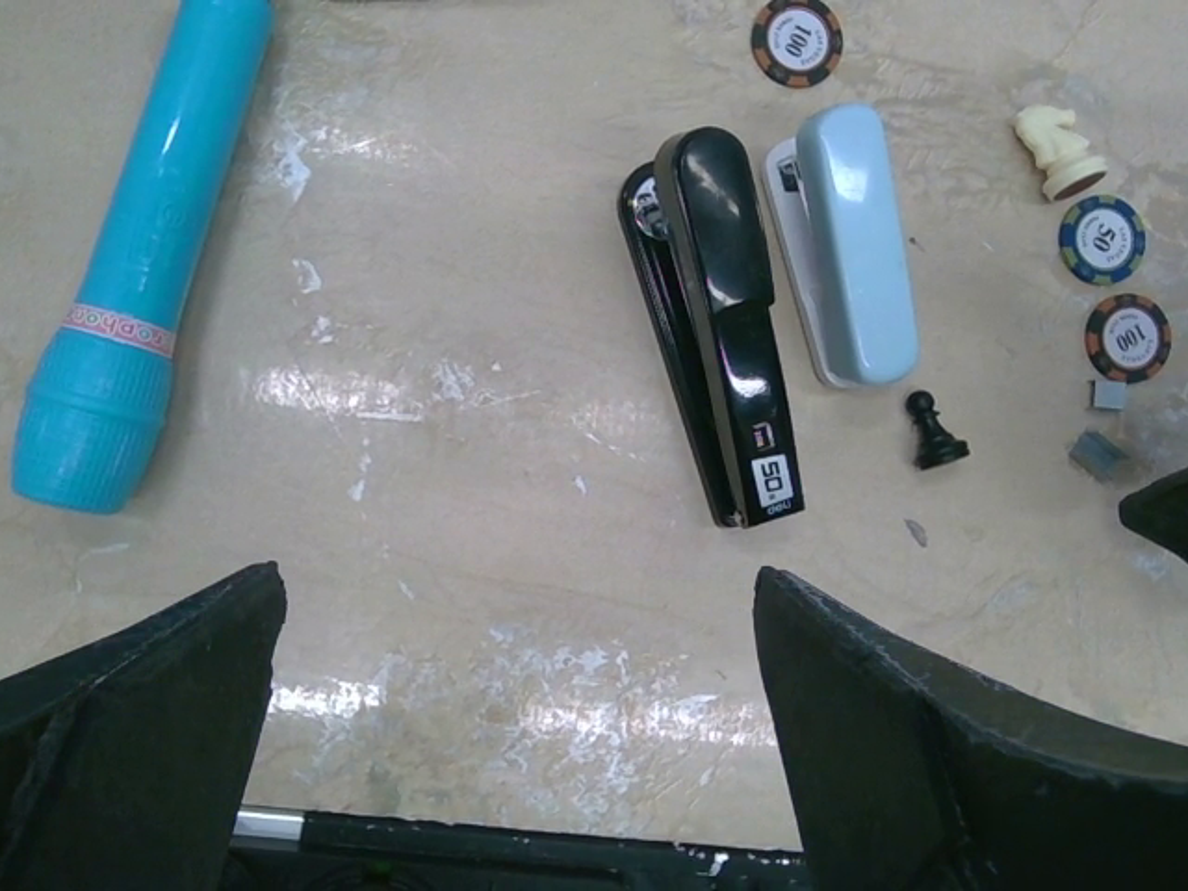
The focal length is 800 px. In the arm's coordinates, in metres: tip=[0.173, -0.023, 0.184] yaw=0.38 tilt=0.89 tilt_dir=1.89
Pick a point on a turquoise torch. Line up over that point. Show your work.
Turquoise torch: at (93, 418)
Where the gripper would land: (503, 530)
Offset right in the picture: about -0.141 m
Offset up in the picture: about 0.039 m
Picture right, in the arm's axes = (cos(yaw), sin(yaw)) = (cos(0.38), sin(0.38)) = (0.929, 0.371)
Picture up, in the arm's axes = (-sin(yaw), cos(yaw)) = (-0.371, 0.929)
Move = offset right * picture right + offset up * picture up = -0.141 * (0.929, 0.371) + 0.039 * (-0.371, 0.929) = (-0.145, -0.016) m
Goal = tip + move = (0.173, -0.023) + (-0.145, -0.016) = (0.028, -0.039) m
Length of the move = sqrt((-0.145)^2 + (-0.016)^2) = 0.146 m
Lined up to begin with (within 0.02 m)? 0.146 >= 0.02, so no
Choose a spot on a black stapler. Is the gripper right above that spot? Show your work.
Black stapler: at (689, 195)
Where the gripper would land: (503, 530)
Offset right in the picture: about 0.059 m
Offset up in the picture: about 0.115 m
Picture right, in the arm's axes = (cos(yaw), sin(yaw)) = (cos(0.38), sin(0.38)) = (0.929, 0.371)
Picture up, in the arm's axes = (-sin(yaw), cos(yaw)) = (-0.371, 0.929)
Move = offset right * picture right + offset up * picture up = 0.059 * (0.929, 0.371) + 0.115 * (-0.371, 0.929) = (0.012, 0.129) m
Goal = tip + move = (0.173, -0.023) + (0.012, 0.129) = (0.185, 0.106) m
Length of the move = sqrt(0.012^2 + 0.129^2) = 0.130 m
Lined up (within 0.02 m)? 0.130 >= 0.02, so no
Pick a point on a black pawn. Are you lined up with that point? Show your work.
Black pawn: at (940, 450)
Where the gripper would land: (503, 530)
Offset right in the picture: about 0.180 m
Offset up in the picture: about 0.035 m
Picture right, in the arm's axes = (cos(yaw), sin(yaw)) = (cos(0.38), sin(0.38)) = (0.929, 0.371)
Picture up, in the arm's axes = (-sin(yaw), cos(yaw)) = (-0.371, 0.929)
Move = offset right * picture right + offset up * picture up = 0.180 * (0.929, 0.371) + 0.035 * (-0.371, 0.929) = (0.154, 0.099) m
Goal = tip + move = (0.173, -0.023) + (0.154, 0.099) = (0.327, 0.076) m
Length of the move = sqrt(0.154^2 + 0.099^2) = 0.183 m
Lined up (within 0.02 m)? 0.183 >= 0.02, so no
